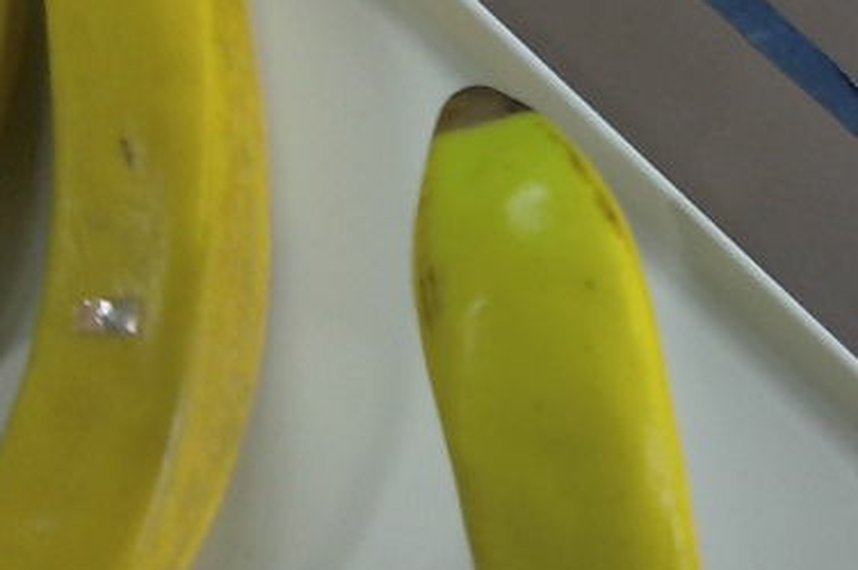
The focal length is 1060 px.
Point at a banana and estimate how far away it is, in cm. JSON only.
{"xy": [541, 347], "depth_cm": 12.7}
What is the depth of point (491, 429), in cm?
12.6
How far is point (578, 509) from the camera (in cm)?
12.1
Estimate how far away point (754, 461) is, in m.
0.22
